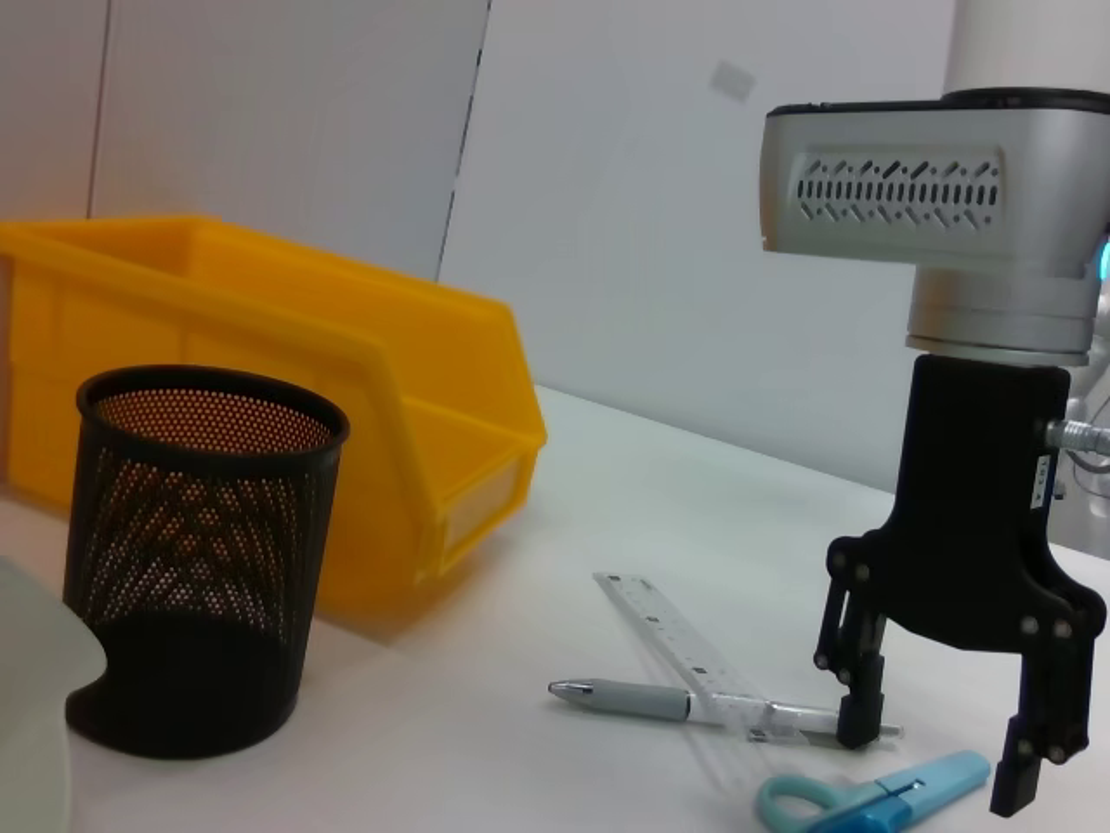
**Question:** If we cropped this photo down to only its left half, would the scissors still be in it?
**Answer:** No.

**Question:** Of the two sideways gaps around the scissors, is the gap to the left border the smaller one?
**Answer:** No.

